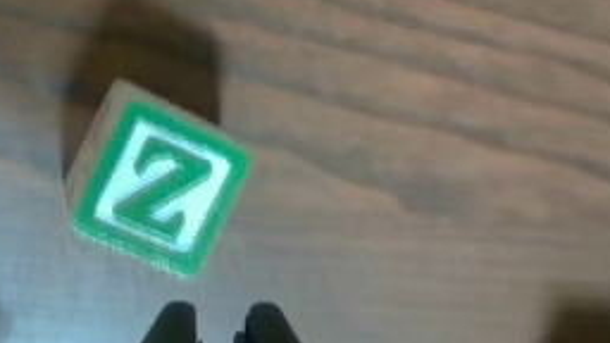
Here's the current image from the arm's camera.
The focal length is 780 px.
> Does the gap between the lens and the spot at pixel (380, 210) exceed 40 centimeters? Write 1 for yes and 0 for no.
0
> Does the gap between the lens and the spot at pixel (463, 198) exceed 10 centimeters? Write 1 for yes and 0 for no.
1
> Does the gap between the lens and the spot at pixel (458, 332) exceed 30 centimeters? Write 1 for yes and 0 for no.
0
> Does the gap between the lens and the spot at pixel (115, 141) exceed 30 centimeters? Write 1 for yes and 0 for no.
0
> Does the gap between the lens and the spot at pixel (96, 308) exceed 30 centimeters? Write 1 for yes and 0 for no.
0
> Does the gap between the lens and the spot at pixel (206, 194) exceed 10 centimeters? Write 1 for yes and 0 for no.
1
